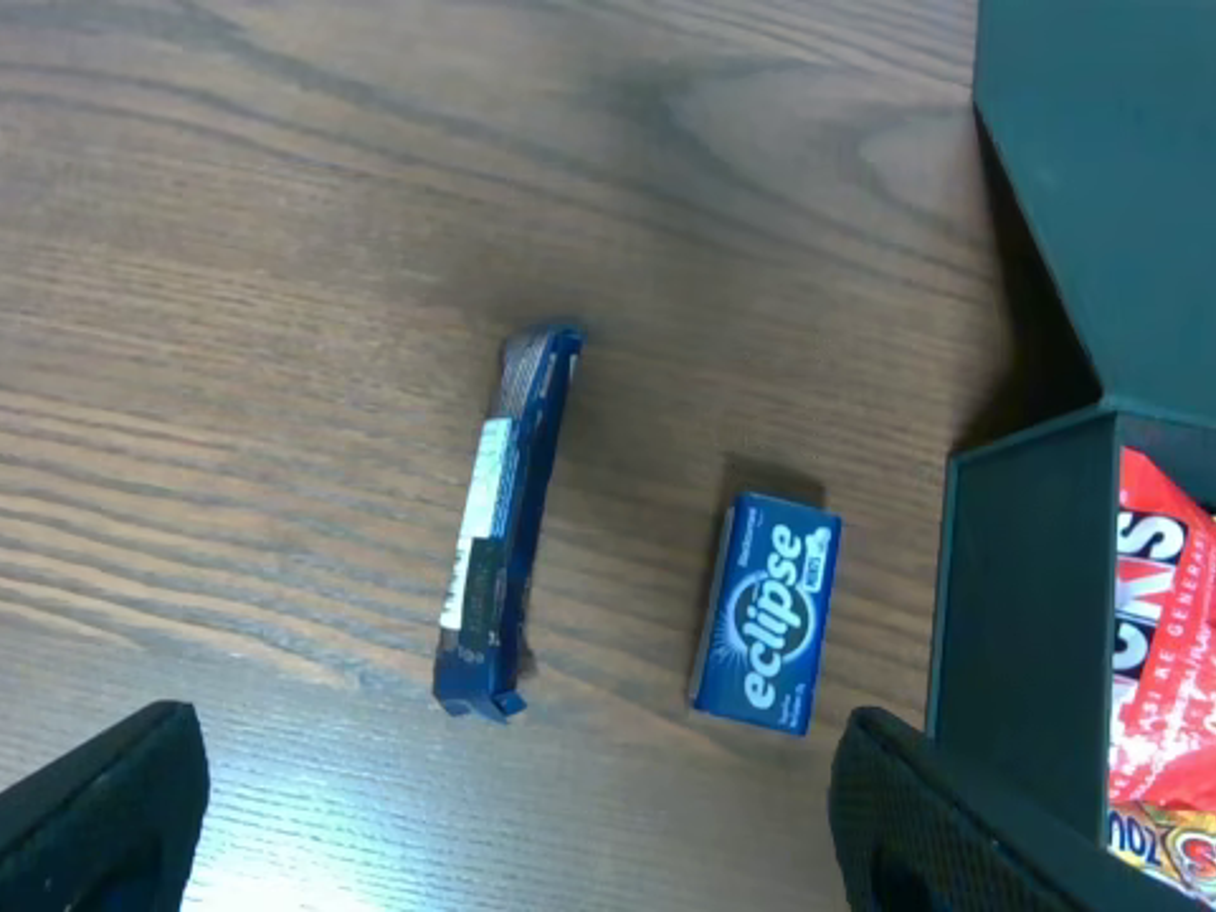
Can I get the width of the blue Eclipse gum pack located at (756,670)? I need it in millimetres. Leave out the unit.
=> 39
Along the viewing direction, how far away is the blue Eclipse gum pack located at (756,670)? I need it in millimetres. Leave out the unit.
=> 275
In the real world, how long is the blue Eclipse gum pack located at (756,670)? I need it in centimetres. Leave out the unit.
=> 7.5
